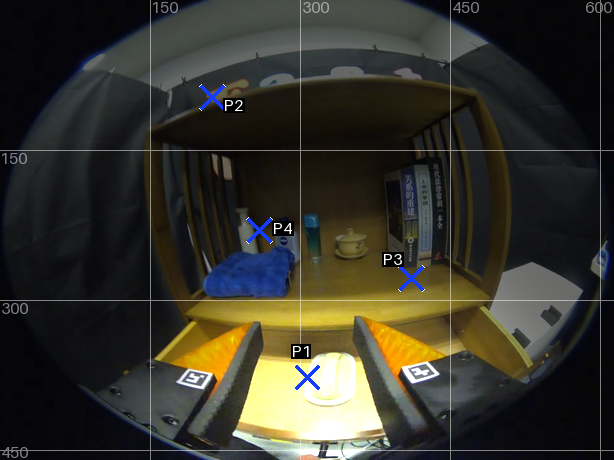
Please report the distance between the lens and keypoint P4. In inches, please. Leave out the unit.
25.9
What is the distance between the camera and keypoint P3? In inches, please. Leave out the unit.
15.0
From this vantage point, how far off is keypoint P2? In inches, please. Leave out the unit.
37.8
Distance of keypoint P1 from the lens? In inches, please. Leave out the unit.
10.2
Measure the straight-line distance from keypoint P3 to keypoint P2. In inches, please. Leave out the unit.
58.1
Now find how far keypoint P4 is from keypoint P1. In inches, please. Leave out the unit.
19.9
